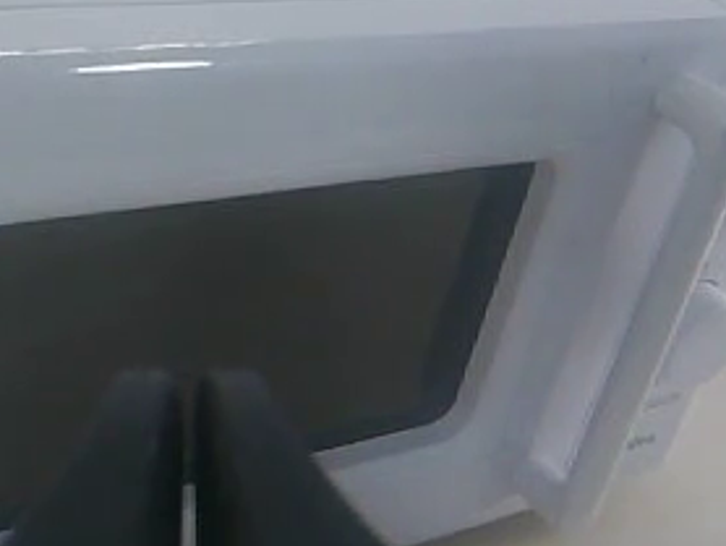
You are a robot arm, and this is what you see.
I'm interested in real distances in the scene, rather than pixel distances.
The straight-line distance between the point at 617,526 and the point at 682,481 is 5.9 cm.
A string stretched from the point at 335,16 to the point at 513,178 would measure 9.5 cm.
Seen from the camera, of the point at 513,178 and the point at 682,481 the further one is the point at 682,481.
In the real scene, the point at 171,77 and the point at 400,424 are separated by 20.3 cm, point to point.
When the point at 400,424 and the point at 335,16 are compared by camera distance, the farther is the point at 400,424.
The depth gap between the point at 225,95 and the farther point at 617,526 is 27.6 cm.
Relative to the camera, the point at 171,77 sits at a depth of 32.9 cm.
